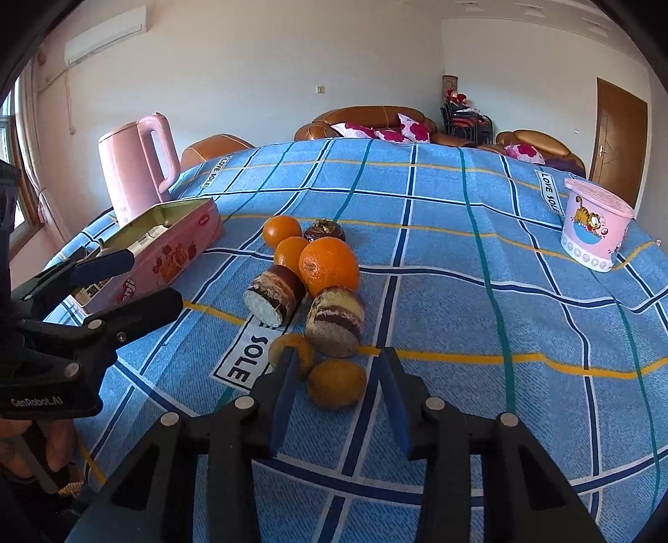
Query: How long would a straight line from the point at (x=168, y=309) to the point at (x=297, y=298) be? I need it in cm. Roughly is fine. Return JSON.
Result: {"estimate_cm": 9}
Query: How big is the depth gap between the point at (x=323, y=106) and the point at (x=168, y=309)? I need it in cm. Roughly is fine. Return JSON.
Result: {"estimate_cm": 218}
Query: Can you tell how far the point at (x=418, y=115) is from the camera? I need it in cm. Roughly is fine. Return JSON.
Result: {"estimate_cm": 269}
